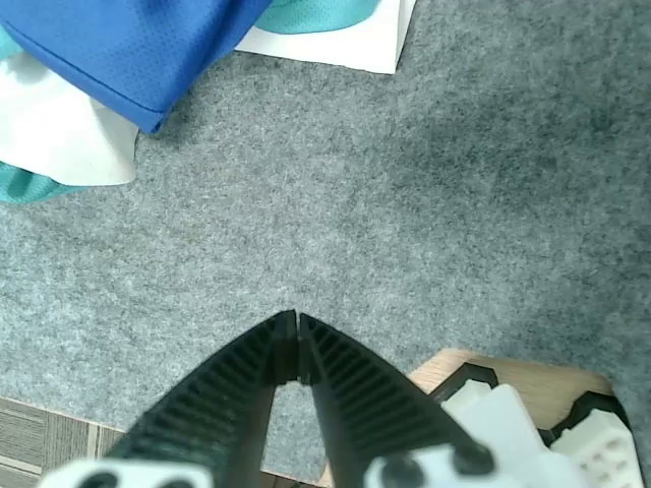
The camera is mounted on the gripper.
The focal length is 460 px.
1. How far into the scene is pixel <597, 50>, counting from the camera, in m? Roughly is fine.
0.17 m
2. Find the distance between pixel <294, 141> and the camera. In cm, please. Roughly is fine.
19 cm
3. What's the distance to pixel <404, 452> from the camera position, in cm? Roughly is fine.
8 cm
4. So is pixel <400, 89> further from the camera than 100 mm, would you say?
yep
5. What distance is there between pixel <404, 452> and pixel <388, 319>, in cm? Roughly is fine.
13 cm
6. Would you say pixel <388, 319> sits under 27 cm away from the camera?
yep
